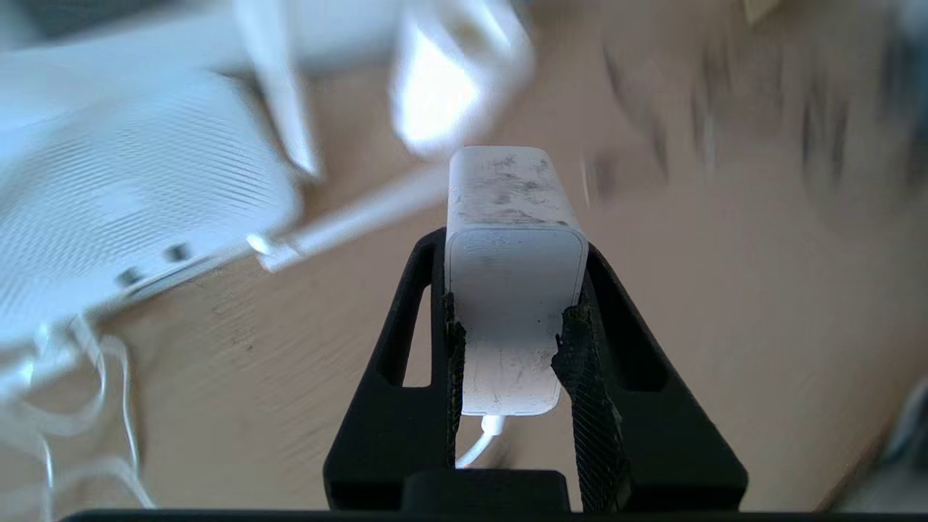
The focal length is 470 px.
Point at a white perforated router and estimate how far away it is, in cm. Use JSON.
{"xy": [143, 178], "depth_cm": 32.1}
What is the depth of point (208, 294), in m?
0.34
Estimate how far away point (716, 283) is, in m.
0.48
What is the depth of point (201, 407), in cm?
32.0
